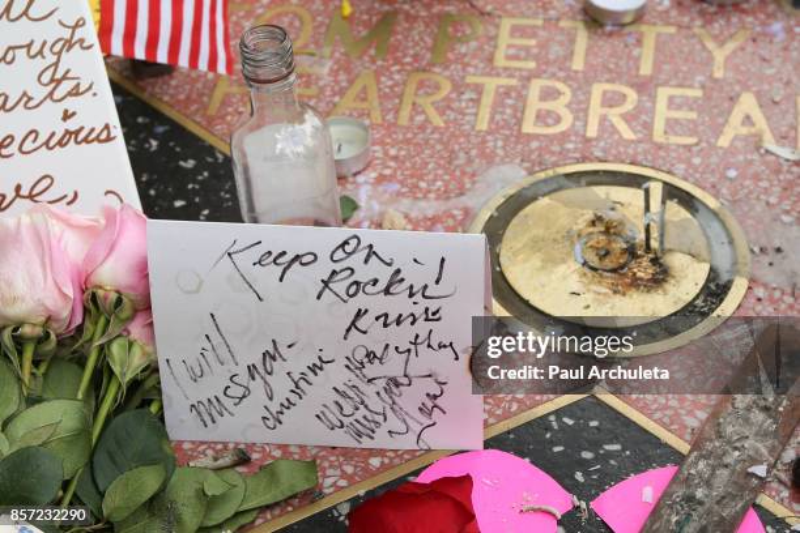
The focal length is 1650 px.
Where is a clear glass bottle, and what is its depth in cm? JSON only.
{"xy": [283, 140], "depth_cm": 93.9}
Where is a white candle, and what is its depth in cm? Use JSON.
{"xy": [349, 144], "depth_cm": 106.2}
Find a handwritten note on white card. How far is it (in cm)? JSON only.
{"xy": [318, 333], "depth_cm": 85.1}
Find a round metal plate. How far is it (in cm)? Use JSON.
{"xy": [573, 286], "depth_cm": 95.4}
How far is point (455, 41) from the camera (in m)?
1.15
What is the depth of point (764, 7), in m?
1.16
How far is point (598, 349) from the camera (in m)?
0.92
